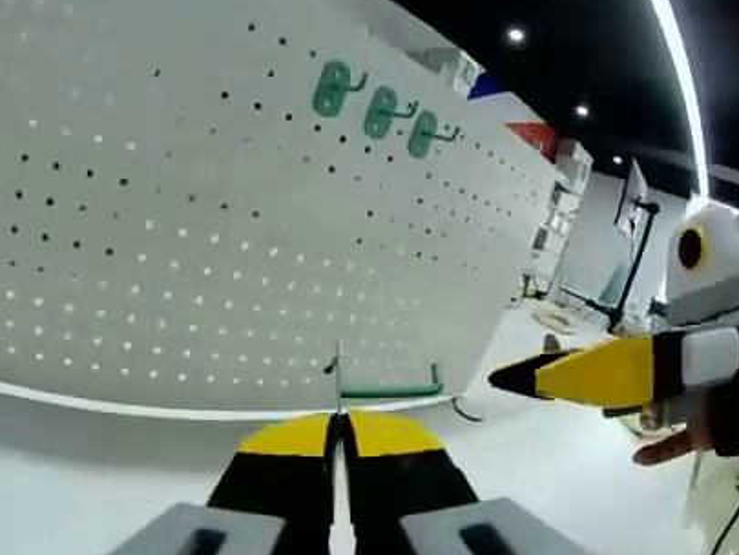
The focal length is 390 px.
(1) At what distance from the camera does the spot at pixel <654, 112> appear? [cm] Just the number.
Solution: 315.5
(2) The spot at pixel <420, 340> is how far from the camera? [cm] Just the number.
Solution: 45.8
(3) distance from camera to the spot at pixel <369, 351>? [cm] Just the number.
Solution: 41.5
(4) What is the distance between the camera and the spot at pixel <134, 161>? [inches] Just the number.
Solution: 8.5
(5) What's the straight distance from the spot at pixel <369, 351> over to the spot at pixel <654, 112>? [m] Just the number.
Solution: 4.618
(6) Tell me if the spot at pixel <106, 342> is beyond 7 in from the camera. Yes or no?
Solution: Yes.
